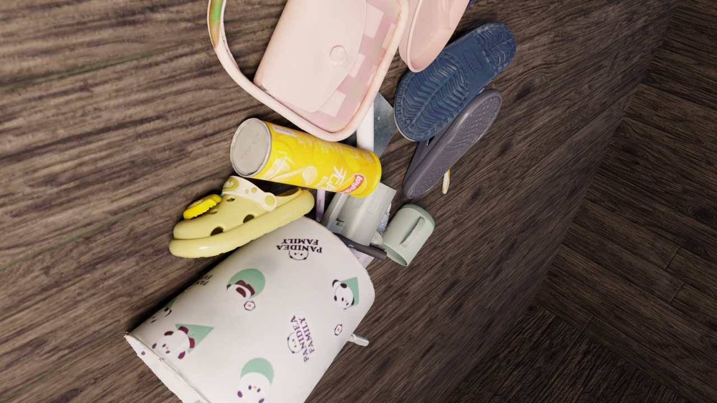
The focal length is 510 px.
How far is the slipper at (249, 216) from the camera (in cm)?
63.0
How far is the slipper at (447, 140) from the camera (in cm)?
96.1
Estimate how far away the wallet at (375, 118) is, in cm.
81.7
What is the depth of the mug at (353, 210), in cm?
82.4
